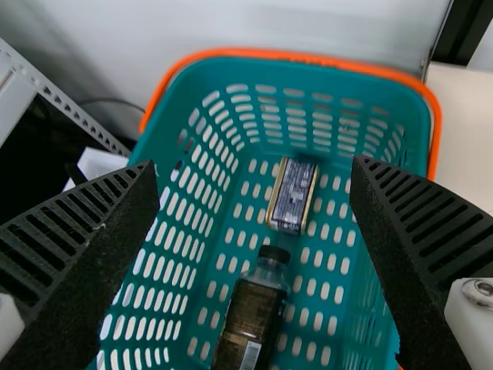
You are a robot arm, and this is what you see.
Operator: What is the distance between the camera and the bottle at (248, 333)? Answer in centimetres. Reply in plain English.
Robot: Relative to the camera, the bottle at (248, 333) sits at a depth of 38.2 centimetres.
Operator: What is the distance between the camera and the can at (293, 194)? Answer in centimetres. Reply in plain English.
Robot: Relative to the camera, the can at (293, 194) sits at a depth of 46.5 centimetres.
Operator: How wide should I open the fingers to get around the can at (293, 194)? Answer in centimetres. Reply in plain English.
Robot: The can at (293, 194) measures 5.0 centimetres across.
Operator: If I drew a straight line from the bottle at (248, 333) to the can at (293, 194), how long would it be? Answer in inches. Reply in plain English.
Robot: The distance separating the bottle at (248, 333) and the can at (293, 194) is roughly 6.8 inches.
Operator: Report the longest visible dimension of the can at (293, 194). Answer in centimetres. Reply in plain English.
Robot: A ruler laid along the can at (293, 194) would read about 9.8 centimetres.
